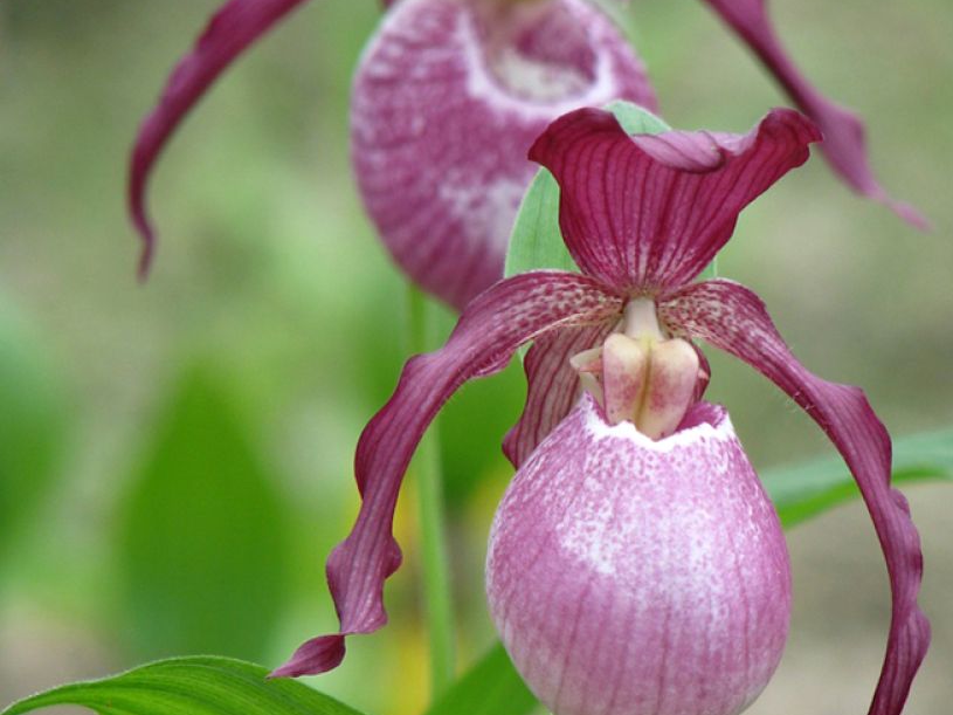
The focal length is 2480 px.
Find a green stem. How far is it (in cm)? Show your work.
Location: (433, 518)
Edges: (418, 289), (440, 695)
Size in pixels = √((440 − 418)² + (695 − 289)²) = 407 px
Actual size ≈ 6.9 cm
Depth = focal length × actual size / size in pixels = 2480 × 6.9 / 407 = 42.0 cm
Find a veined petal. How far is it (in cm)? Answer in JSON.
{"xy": [861, 455], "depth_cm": 32.3}
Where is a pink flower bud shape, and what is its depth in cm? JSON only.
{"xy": [641, 578], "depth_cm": 30.9}
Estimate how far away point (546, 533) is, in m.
0.31
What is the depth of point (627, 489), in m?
0.31
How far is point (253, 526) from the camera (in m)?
0.53
